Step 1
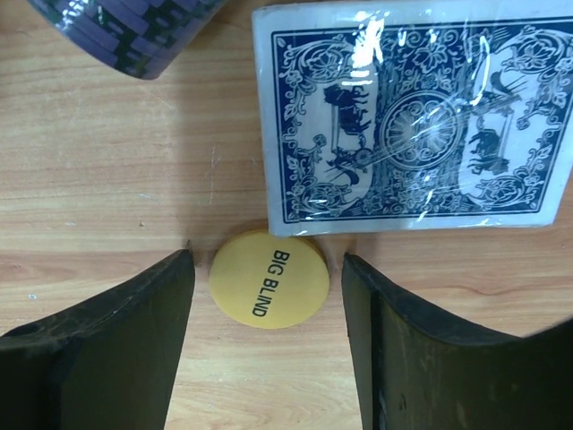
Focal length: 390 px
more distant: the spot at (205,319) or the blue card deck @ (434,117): spot at (205,319)
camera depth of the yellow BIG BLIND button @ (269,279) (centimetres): 15
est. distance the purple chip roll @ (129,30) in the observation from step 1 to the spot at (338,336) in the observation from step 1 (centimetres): 14
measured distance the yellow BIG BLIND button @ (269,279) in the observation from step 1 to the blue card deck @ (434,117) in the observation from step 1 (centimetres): 8
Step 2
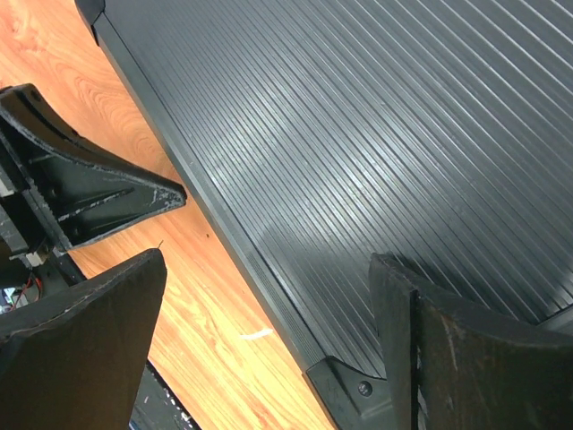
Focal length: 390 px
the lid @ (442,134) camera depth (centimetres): 14
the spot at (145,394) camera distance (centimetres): 37
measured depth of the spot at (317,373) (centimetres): 16
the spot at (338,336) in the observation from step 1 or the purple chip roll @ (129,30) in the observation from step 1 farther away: spot at (338,336) in the observation from step 1
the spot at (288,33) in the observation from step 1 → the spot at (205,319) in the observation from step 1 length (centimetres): 12
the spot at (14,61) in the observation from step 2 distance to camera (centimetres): 48
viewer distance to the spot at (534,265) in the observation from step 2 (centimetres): 12
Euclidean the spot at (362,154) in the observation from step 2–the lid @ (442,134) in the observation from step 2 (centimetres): 3
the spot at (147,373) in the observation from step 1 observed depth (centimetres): 10
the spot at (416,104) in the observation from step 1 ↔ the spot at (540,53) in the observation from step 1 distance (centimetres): 3
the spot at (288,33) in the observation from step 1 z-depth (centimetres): 9
